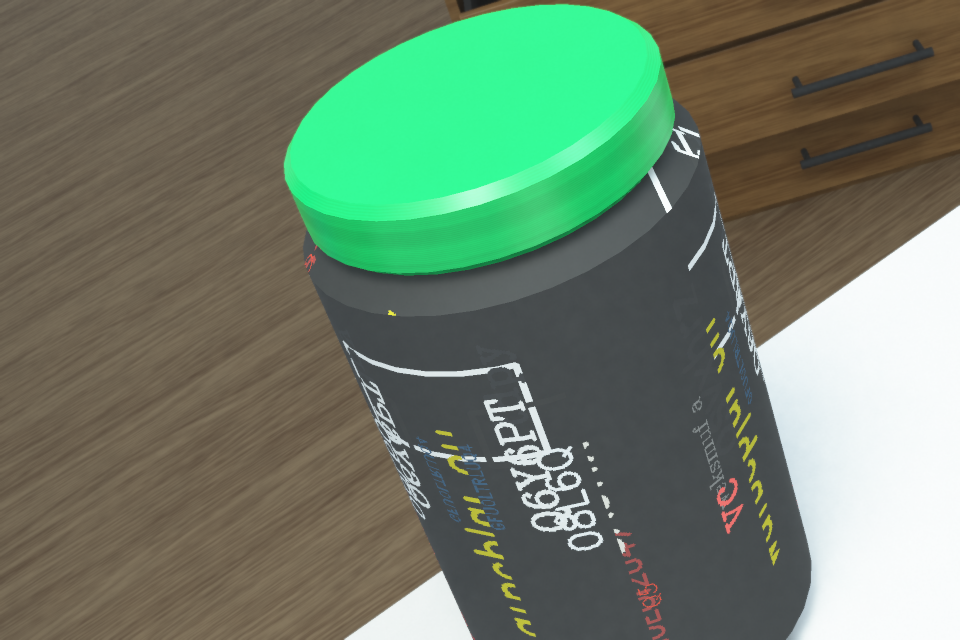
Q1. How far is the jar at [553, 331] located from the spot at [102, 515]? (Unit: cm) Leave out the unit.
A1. 169

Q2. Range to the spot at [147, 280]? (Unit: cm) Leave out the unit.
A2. 232

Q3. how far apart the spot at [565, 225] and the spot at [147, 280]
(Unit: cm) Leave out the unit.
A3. 211

